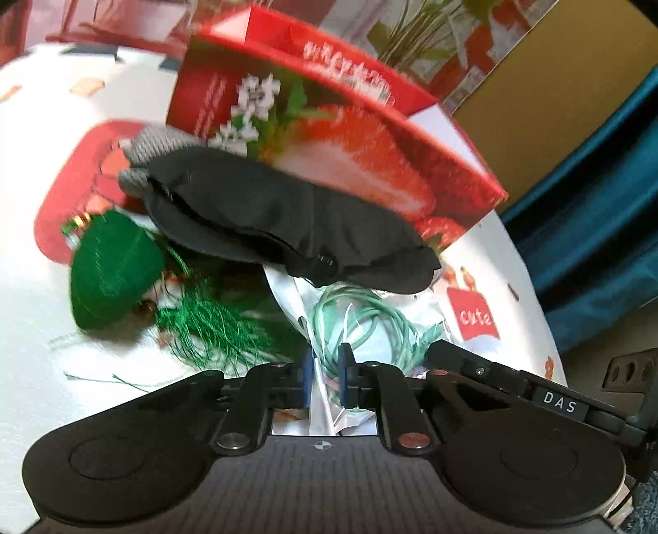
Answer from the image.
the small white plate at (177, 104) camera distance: not visible
green tasselled pouch position in the image: (113, 271)
